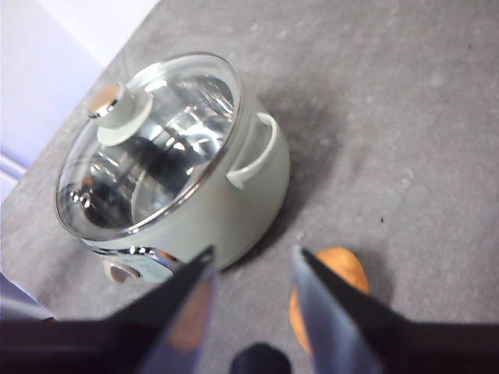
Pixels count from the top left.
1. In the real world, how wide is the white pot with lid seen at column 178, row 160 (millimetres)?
220
